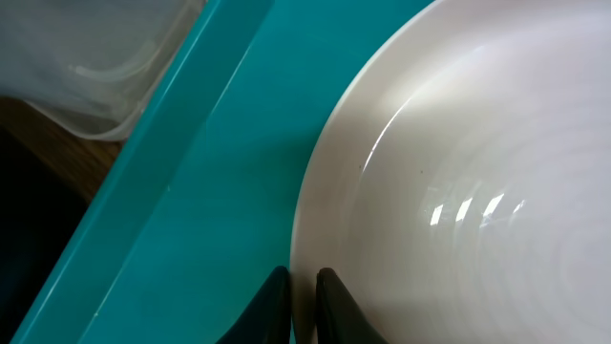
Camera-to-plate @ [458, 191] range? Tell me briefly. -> About 95mm.
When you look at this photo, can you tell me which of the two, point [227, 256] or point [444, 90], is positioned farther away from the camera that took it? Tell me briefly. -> point [227, 256]
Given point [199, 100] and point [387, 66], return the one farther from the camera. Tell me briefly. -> Point [199, 100].
